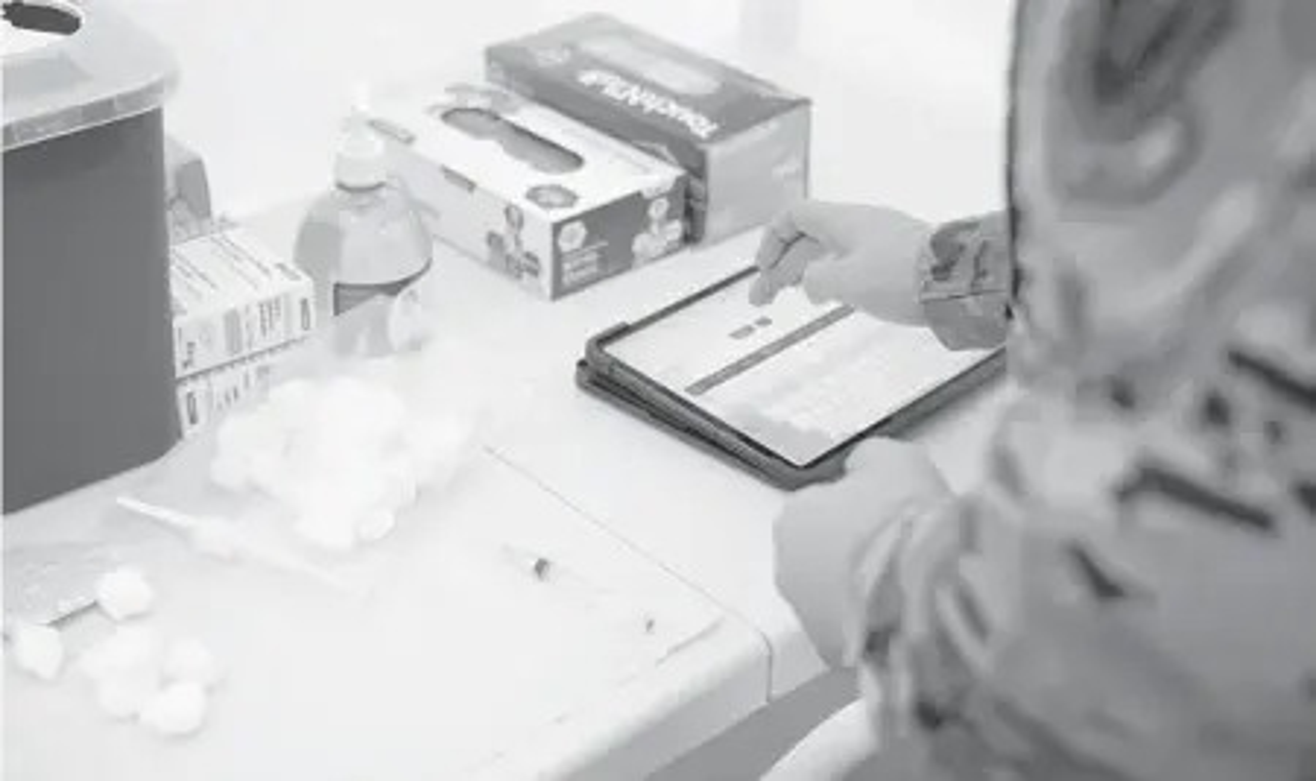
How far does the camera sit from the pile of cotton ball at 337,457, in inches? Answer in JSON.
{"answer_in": 66.5}
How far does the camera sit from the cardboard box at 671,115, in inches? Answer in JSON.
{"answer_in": 76.1}
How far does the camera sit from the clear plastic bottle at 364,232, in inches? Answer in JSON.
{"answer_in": 71.5}
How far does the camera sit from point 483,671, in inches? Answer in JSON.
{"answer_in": 61.9}
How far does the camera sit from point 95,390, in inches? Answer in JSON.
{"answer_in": 65.8}
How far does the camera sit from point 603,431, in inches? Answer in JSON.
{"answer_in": 69.2}
